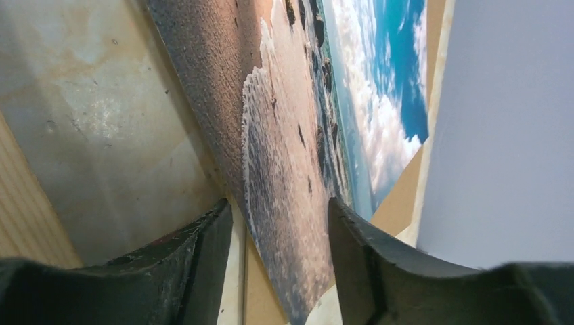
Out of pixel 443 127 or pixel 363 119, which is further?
pixel 443 127

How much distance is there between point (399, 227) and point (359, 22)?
26.8 centimetres

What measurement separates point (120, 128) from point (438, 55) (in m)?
0.394

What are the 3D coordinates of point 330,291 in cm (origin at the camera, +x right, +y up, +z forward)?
(3.9, -11.4, 26.2)

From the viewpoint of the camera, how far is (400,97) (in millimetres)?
303

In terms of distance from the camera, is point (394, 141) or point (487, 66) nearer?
point (394, 141)

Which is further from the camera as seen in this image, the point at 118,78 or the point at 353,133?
the point at 353,133

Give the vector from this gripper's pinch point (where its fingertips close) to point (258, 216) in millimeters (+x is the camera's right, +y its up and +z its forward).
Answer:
(-13, -10, 22)

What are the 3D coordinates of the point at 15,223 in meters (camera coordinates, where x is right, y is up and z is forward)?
(-0.070, -0.015, 0.075)

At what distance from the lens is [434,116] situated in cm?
41.8

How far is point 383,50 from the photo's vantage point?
10.00 inches

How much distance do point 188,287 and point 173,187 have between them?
5.6 centimetres

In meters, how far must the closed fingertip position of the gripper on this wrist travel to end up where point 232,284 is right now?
0.057

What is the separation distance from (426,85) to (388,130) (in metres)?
0.115

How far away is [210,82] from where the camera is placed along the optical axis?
131 millimetres

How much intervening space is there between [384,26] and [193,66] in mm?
189

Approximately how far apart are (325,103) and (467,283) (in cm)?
17.2

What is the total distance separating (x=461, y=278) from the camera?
42 mm

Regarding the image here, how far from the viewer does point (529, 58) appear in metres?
0.401

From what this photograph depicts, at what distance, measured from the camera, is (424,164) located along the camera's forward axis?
1.381 feet

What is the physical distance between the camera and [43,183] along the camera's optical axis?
0.092 meters

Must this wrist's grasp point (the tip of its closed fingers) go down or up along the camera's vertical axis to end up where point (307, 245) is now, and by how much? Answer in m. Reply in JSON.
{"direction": "down", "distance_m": 0.040}

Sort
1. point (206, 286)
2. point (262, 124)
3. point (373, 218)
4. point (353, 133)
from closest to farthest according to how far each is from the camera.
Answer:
point (206, 286), point (262, 124), point (353, 133), point (373, 218)

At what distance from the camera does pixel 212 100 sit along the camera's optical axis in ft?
0.439

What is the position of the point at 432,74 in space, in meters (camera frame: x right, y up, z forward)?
(0.184, 0.114, 0.369)

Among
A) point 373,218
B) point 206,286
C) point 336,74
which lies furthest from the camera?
point 373,218

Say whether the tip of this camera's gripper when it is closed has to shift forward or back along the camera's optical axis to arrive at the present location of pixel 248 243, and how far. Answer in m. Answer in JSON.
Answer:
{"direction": "forward", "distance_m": 0.019}
